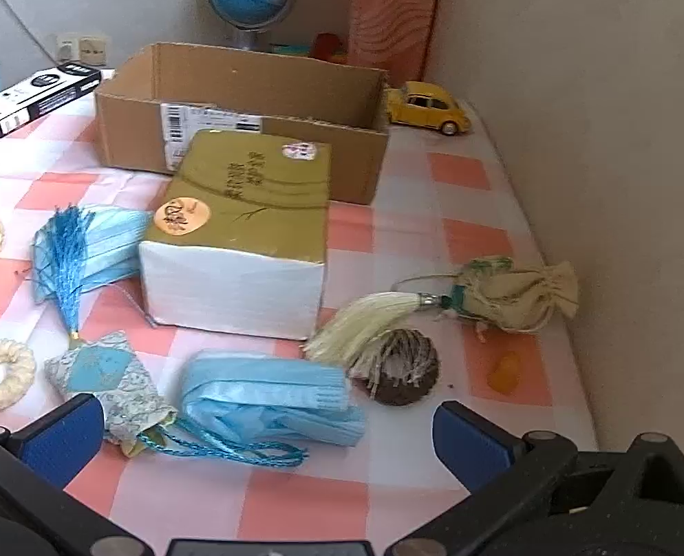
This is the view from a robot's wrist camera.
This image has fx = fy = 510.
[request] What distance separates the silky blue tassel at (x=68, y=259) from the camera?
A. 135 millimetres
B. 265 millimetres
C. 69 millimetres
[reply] B.
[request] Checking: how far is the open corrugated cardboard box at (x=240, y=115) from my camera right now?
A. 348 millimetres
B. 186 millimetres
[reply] A.
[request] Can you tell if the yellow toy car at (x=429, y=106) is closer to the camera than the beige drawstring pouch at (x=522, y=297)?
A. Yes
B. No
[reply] B.
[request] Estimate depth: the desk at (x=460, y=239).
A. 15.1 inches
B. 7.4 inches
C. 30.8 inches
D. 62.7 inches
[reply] A.
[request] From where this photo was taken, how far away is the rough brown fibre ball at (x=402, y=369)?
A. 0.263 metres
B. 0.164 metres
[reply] A.
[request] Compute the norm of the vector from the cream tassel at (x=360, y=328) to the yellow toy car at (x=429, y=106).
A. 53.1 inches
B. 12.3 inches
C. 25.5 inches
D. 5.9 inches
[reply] B.
